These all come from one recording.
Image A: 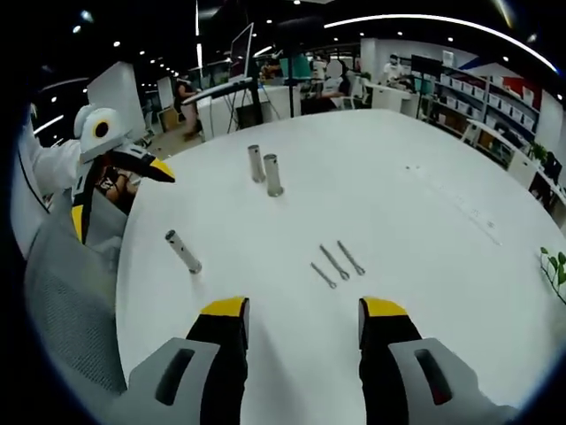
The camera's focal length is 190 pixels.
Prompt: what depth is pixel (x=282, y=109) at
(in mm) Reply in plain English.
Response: 1841 millimetres.

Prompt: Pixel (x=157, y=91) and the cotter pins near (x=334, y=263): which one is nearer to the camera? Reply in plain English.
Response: The nearer one is the cotter pins near (x=334, y=263).

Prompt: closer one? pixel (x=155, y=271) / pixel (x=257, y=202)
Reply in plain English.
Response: Going with pixel (x=155, y=271).

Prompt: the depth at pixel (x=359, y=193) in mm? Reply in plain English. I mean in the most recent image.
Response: Around 287 millimetres.

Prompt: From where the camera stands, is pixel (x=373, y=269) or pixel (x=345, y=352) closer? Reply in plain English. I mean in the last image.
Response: Pixel (x=345, y=352) is nearer the lens.

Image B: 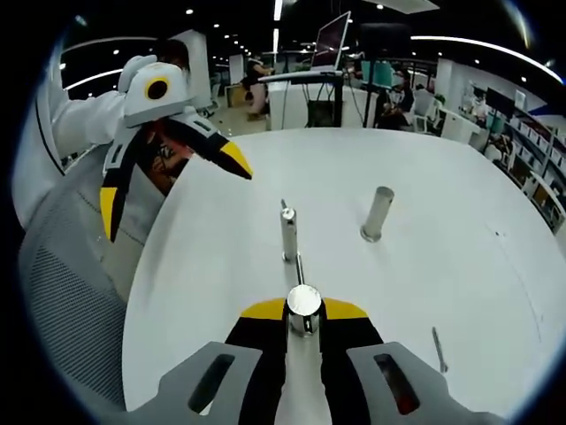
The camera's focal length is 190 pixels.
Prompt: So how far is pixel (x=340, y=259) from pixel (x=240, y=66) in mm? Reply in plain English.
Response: About 5581 millimetres, straight-line.

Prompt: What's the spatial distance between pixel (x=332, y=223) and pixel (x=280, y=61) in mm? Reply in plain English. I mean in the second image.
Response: The distance is about 5110 millimetres.

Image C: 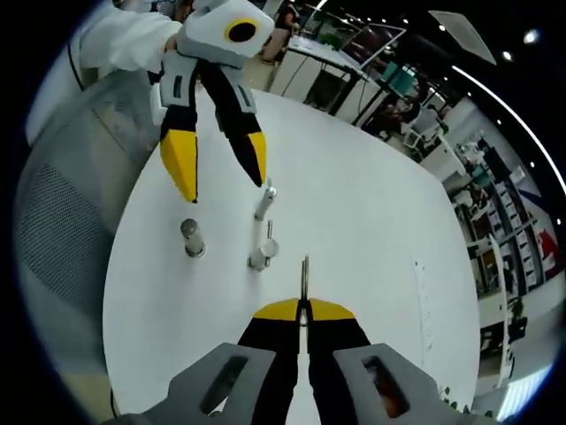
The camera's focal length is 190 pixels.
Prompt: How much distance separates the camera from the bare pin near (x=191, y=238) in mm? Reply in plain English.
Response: Close to 165 millimetres.

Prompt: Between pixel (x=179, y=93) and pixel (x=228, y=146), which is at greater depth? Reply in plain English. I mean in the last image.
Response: That's pixel (x=228, y=146).

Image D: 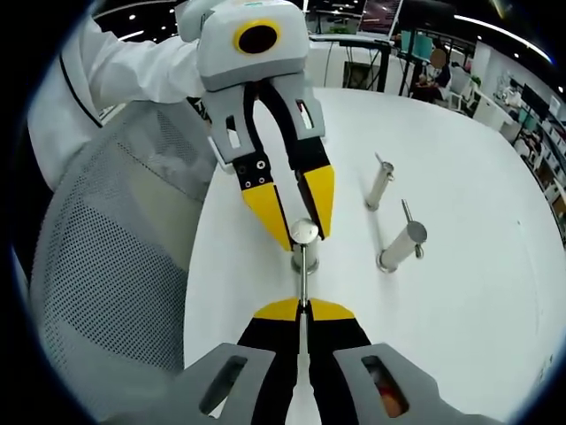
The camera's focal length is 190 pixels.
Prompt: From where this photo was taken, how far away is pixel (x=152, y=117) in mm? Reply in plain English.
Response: The camera is 188 millimetres from pixel (x=152, y=117).

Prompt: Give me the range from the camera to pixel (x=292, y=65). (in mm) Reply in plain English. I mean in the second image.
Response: It's 3580 millimetres away.

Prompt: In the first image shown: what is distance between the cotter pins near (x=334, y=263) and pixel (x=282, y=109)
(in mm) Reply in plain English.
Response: Somewhere around 2065 millimetres.

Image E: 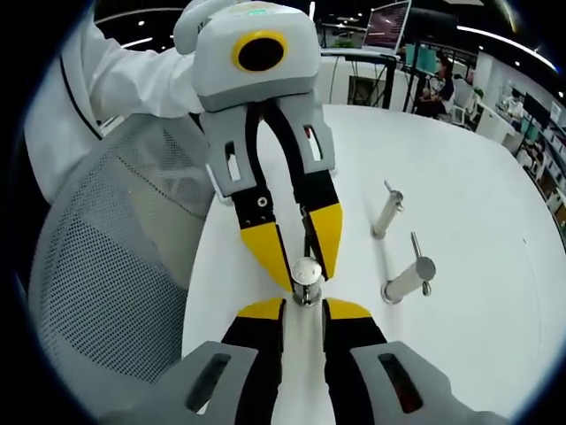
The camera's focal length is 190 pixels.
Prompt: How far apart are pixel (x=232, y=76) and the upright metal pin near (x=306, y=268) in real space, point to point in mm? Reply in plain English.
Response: Roughly 121 millimetres in a straight line.

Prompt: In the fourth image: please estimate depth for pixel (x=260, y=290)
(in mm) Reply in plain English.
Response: Looks like 166 millimetres.

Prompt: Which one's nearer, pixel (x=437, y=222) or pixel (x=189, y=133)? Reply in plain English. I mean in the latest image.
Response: Closer: pixel (x=437, y=222)

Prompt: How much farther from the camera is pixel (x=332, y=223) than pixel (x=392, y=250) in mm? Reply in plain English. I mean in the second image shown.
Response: Approximately 36 millimetres.

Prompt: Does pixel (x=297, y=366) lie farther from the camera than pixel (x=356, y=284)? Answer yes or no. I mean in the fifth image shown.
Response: no

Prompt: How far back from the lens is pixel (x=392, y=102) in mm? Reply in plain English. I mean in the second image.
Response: 1783 millimetres.

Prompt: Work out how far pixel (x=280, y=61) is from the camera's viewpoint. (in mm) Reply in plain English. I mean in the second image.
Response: Estimated at 3517 millimetres.

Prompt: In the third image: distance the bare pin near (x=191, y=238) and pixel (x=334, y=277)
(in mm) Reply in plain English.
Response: I'd say 210 millimetres.

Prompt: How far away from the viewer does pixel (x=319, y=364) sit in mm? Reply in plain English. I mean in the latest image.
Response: It's roughly 123 millimetres from the lens.

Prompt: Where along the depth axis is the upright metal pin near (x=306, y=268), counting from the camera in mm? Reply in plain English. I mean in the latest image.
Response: It's 114 millimetres away.

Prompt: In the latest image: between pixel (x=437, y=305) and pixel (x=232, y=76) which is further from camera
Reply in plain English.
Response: My answer is pixel (x=437, y=305).

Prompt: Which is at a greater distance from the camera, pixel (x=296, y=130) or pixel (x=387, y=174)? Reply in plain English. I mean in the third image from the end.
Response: Pixel (x=387, y=174) sits farther back.

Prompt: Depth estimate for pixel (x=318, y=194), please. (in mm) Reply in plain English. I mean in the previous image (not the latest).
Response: Maybe 121 millimetres.

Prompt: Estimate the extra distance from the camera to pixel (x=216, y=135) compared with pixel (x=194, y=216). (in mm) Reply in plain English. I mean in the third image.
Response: Just about 86 millimetres.

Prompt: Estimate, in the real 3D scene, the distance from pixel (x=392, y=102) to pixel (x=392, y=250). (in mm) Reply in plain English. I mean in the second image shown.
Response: About 2408 millimetres, straight-line.

